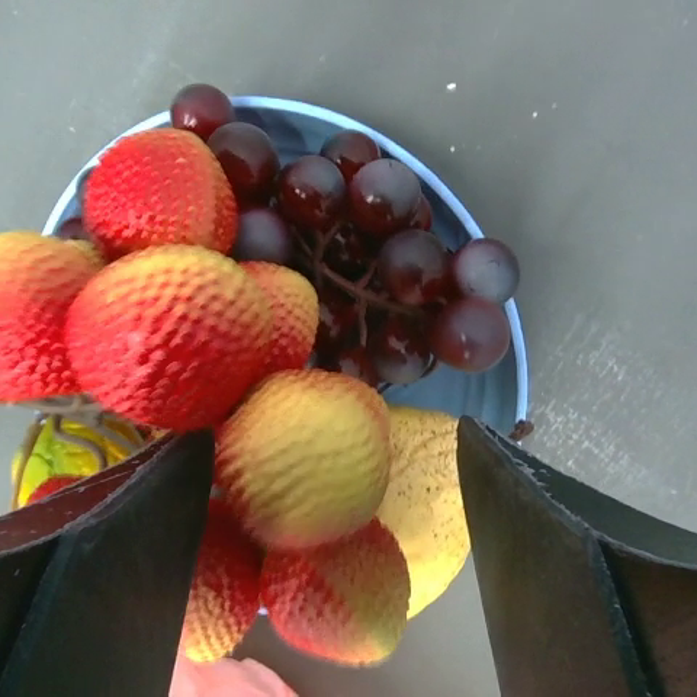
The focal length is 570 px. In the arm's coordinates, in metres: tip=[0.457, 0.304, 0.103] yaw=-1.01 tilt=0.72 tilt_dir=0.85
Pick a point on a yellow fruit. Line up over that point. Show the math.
Yellow fruit: pixel (421, 508)
Going straight down, the gripper lands at: (334, 430)
Gap right in the picture ≈ 0.022 m
Gap up in the picture ≈ -0.028 m
Picture right, in the arm's axes = (cos(yaw), sin(yaw)) = (cos(-1.01), sin(-1.01)) = (0.532, -0.847)
Picture up, in the arm's axes = (-sin(yaw), cos(yaw)) = (0.847, 0.532)
Move = gap right · picture right + gap up · picture up = 0.022 · (0.532, -0.847) + (-0.028) · (0.847, 0.532) = (-0.012, -0.034) m
New position = tip + move = (0.457, 0.304) + (-0.012, -0.034) = (0.445, 0.270) m
Distance to move = √((-0.012)² + (-0.034)²) = 0.036 m
Lined up to begin with (within 0.02 m)? 0.036 ≥ 0.02, so no
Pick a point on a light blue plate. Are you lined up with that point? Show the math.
Light blue plate: pixel (495, 395)
Going straight down, the gripper lands at: (334, 430)
Gap right in the picture ≈ 0.043 m
Gap up in the picture ≈ -0.005 m (measured in the arm's xy plane; from this camera angle, the point appears above the landing spot)
Picture right, in the arm's axes = (cos(yaw), sin(yaw)) = (cos(-1.01), sin(-1.01)) = (0.532, -0.847)
Picture up, in the arm's axes = (-sin(yaw), cos(yaw)) = (0.847, 0.532)
Move = gap right · picture right + gap up · picture up = 0.043 · (0.532, -0.847) + (-0.005) · (0.847, 0.532) = (0.019, -0.039) m
New position = tip + move = (0.457, 0.304) + (0.019, -0.039) = (0.476, 0.265) m
Distance to move = √(0.019² + (-0.039)²) = 0.043 m
Lined up (within 0.02 m)? 0.043 ≥ 0.02, so no
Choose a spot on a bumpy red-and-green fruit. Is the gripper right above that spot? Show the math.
Bumpy red-and-green fruit: pixel (337, 596)
Going straight down, the gripper lands at: (334, 430)
Gap right in the picture ≈ 0.008 m
Gap up in the picture ≈ -0.029 m
Picture right, in the arm's axes = (cos(yaw), sin(yaw)) = (cos(-1.01), sin(-1.01)) = (0.532, -0.847)
Picture up, in the arm's axes = (-sin(yaw), cos(yaw)) = (0.847, 0.532)
Move = gap right · picture right + gap up · picture up = 0.008 · (0.532, -0.847) + (-0.029) · (0.847, 0.532) = (-0.020, -0.022) m
New position = tip + move = (0.457, 0.304) + (-0.020, -0.022) = (0.437, 0.282) m
Distance to move = √((-0.020)² + (-0.022)²) = 0.030 m
Lined up (within 0.02 m)? 0.030 ≥ 0.02, so no
